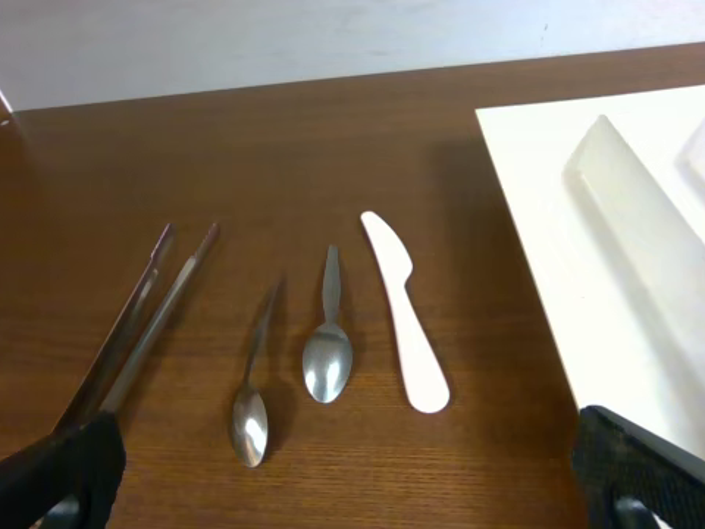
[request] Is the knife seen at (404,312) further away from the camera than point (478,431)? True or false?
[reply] true
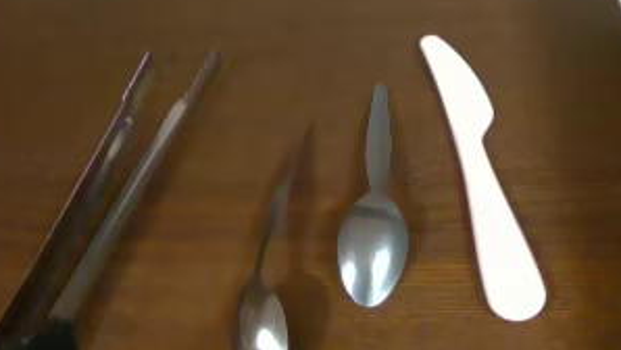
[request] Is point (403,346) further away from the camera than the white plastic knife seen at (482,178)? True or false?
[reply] false
